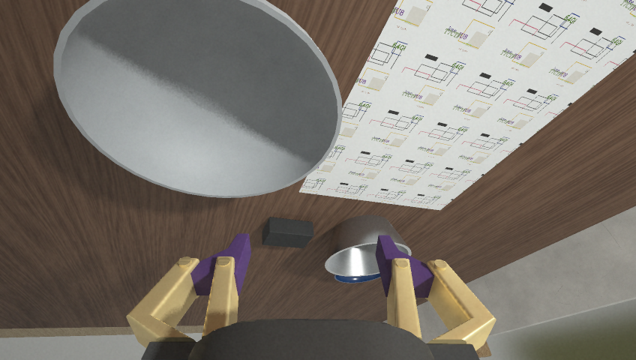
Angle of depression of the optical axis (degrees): 37
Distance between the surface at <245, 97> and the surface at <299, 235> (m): 0.214
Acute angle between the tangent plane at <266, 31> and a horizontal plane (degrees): 36
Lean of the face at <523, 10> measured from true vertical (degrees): 90
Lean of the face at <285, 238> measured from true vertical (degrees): 90
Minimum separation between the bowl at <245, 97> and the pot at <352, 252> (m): 0.158
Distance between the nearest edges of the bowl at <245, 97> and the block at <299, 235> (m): 0.129
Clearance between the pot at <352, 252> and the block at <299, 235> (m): 0.029
